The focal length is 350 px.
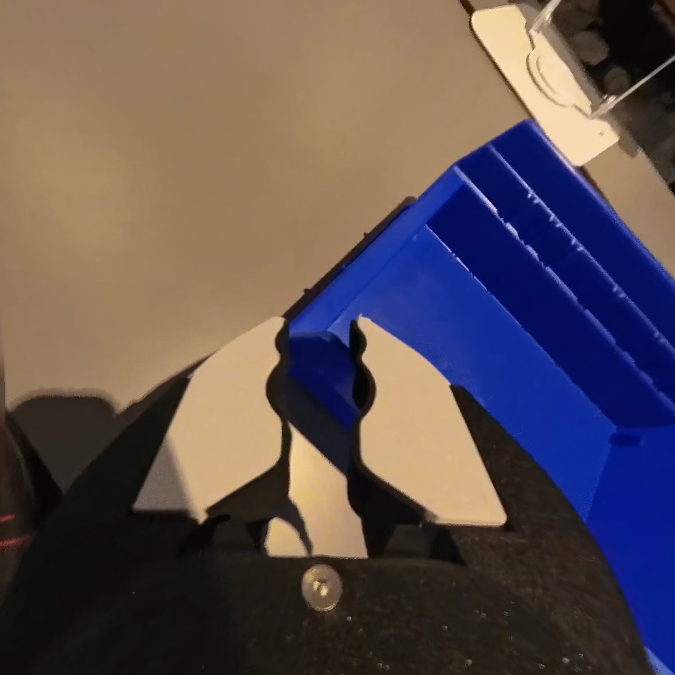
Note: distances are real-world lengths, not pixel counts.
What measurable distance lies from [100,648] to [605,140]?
656 millimetres

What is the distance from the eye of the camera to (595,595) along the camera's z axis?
0.175 feet

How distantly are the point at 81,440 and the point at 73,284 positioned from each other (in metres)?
0.087

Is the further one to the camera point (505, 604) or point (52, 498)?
point (52, 498)

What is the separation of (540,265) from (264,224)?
0.702ft

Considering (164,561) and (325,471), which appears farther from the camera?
(325,471)

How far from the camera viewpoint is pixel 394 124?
1.097 feet

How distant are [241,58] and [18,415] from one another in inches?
11.87

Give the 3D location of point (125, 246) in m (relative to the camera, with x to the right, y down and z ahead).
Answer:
(-0.132, -0.056, 0.207)

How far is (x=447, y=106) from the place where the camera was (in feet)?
1.226

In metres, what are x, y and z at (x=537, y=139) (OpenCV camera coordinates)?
(0.126, -0.126, 0.232)

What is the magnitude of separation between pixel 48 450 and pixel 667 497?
0.404 meters

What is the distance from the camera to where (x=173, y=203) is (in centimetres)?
22.6

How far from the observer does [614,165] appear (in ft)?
1.578

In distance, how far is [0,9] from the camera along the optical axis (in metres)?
0.213

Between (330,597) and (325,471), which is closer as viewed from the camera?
(330,597)

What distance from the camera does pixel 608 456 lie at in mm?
321

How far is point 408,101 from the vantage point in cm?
35.1

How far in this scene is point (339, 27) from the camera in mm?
339

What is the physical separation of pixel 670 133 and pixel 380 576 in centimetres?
381.6

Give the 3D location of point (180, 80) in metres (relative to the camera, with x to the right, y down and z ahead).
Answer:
(-0.118, -0.190, 0.253)
